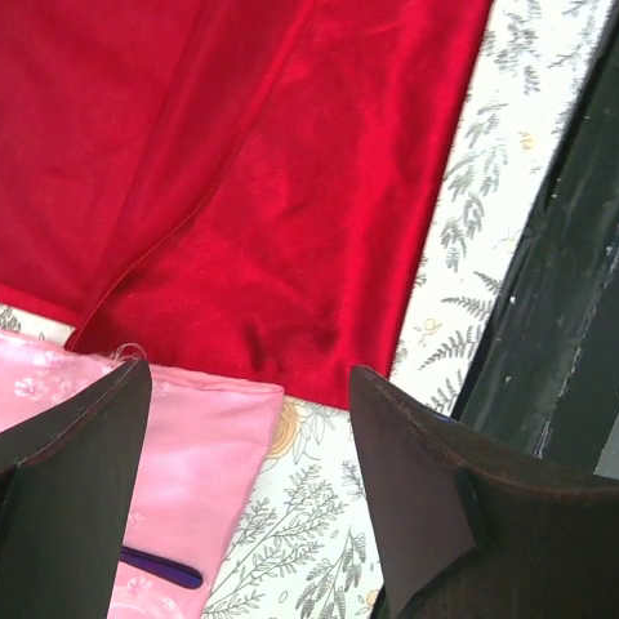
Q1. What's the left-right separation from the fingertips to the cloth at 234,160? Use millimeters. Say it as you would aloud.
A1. nine millimetres left

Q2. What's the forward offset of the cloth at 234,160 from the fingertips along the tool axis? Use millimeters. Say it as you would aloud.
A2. one hundred forty-five millimetres

